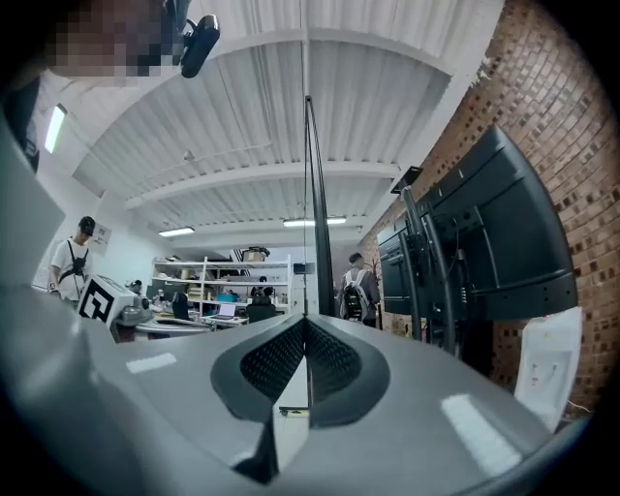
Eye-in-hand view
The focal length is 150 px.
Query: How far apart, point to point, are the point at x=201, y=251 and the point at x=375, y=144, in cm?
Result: 430.3 cm
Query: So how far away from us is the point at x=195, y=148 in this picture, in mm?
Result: 1232 mm
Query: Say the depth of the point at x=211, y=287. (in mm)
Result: 2589 mm
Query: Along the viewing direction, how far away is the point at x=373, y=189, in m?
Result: 2.136 m
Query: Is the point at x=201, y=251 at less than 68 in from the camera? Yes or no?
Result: No
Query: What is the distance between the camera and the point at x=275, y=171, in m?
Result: 1.597 m
